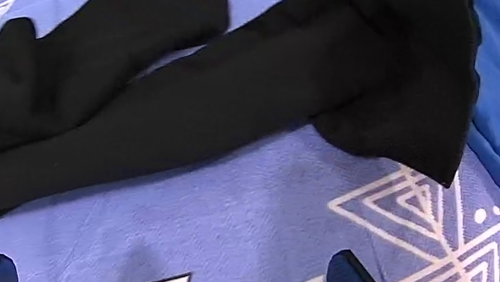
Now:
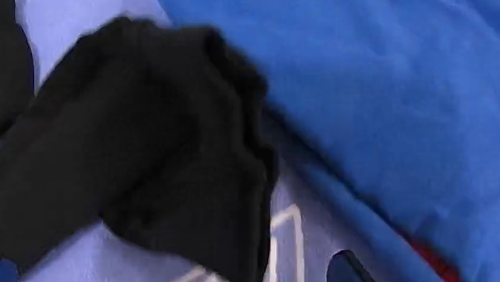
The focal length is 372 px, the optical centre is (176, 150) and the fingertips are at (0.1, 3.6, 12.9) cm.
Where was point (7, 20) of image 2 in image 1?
out of view
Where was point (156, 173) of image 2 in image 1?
[372, 94]
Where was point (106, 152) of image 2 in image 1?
[331, 68]
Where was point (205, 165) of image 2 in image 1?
[426, 93]
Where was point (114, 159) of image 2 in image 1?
[336, 75]
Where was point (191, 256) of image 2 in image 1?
[401, 160]
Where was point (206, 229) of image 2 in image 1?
[422, 140]
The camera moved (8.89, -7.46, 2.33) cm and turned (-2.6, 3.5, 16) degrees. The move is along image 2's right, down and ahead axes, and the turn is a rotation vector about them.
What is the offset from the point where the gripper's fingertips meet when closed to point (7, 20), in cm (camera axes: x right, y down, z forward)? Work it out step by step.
Match in image 1: out of view, so can't triangulate
Estimated depth ~ 25.9 cm
Right of the camera ~ -13.3 cm
Down from the camera ~ -10.2 cm
From the fingertips = (right, down, depth) - fingertips = (-13.3, -10.2, 25.9) - (0.1, 3.6, 12.9) = (-13.4, -13.8, 13.0) cm
Would closing now pinch that exact spot? no
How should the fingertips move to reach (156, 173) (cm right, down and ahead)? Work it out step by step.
Match in image 1: (372, 94)
Lens distortion: too large to triangulate
Estimated depth ~ 16.7 cm
Right of the camera = (x - centre x) * depth / focal length = (156 - 176) * 16.7 / 372 = -0.9 cm
Down from the camera = (y - centre y) * depth / focal length = (173 - 150) * 16.7 / 372 = 1.0 cm
From the fingertips = (right, down, depth) - fingertips = (-0.9, 1.0, 16.7) - (0.1, 3.6, 12.9) = (-1.0, -2.6, 3.8) cm
Would closing now pinch that exact spot? no
